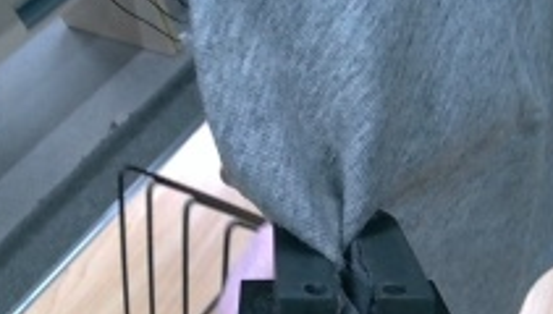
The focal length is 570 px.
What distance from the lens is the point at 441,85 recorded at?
0.112m

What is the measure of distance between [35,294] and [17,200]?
34.2 centimetres

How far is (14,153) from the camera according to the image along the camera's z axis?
1.670m

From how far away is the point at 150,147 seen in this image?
1.547 m

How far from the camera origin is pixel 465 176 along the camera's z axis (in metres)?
0.135

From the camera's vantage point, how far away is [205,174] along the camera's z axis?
57.9 centimetres

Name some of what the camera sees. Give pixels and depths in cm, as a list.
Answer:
- rack [174,283]: 49.4 cm

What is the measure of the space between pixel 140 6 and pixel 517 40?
1728 millimetres

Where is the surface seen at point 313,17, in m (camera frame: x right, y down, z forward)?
(0.006, -0.022, 0.094)

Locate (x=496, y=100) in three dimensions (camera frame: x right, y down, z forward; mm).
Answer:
(48, -12, 127)

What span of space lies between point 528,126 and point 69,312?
45.7 cm

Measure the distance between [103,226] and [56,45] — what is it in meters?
0.928

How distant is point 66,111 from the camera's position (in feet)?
5.747

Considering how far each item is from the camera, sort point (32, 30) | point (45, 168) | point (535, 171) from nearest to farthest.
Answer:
point (535, 171) → point (32, 30) → point (45, 168)

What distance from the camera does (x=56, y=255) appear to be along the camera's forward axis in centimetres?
135.9

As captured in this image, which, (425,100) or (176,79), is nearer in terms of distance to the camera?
(425,100)

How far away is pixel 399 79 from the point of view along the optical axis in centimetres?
10.0

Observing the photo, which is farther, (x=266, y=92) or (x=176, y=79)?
(x=176, y=79)
